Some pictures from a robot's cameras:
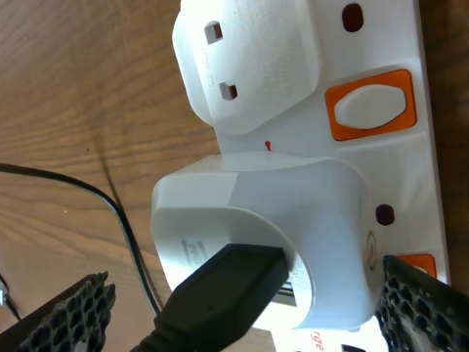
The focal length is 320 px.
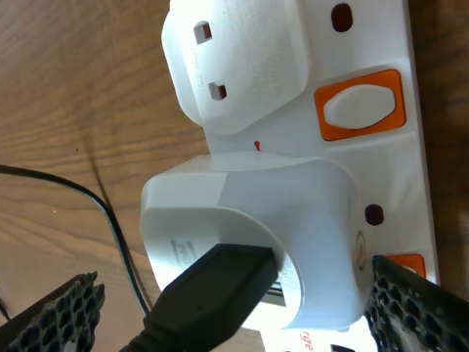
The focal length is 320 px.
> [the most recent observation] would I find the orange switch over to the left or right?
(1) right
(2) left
1
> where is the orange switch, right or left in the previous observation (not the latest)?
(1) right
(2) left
1
